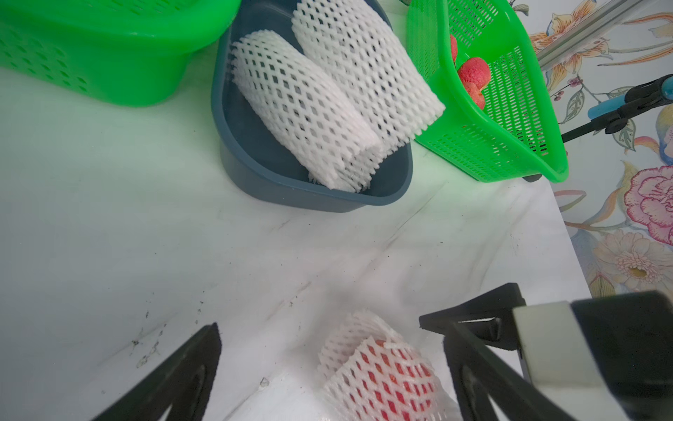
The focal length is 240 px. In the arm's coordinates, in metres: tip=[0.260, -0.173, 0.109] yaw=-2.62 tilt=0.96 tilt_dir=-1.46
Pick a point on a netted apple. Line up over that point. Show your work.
Netted apple: pixel (386, 379)
Going straight down, the gripper lands at: (268, 323)
Error right in the picture ≈ 0.057 m
Error up in the picture ≈ -0.027 m
Picture right, in the arm's axes = (cos(yaw), sin(yaw)) = (cos(-2.62), sin(-2.62)) = (-0.867, -0.498)
Picture up, in the arm's axes = (-sin(yaw), cos(yaw)) = (0.498, -0.867)
Move = error right × picture right + error up × picture up = 0.057 × (-0.867, -0.498) + (-0.027) × (0.498, -0.867) = (-0.063, -0.005) m
New position = tip + move = (0.260, -0.173) + (-0.063, -0.005) = (0.197, -0.178) m
Length of the move = √((-0.063)² + (-0.005)²) = 0.063 m
Lined up already (within 0.02 m)? 0.063 ≥ 0.02, so no
